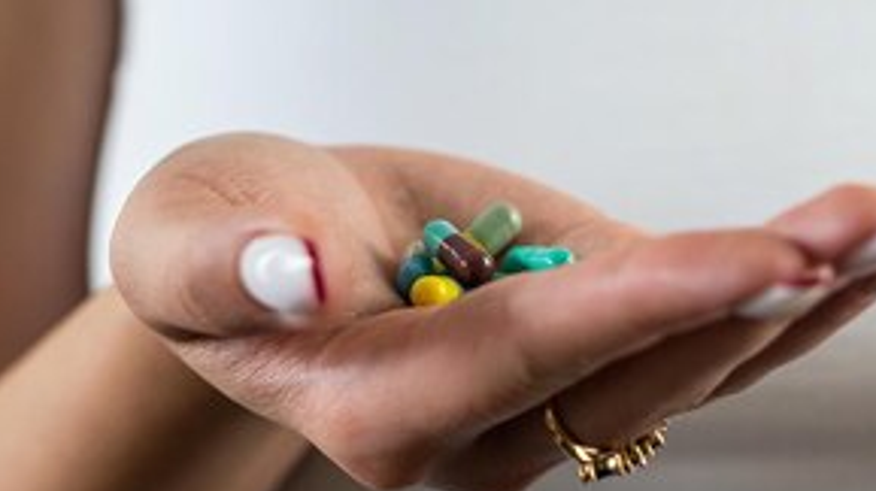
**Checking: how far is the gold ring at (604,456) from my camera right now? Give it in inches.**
24 in

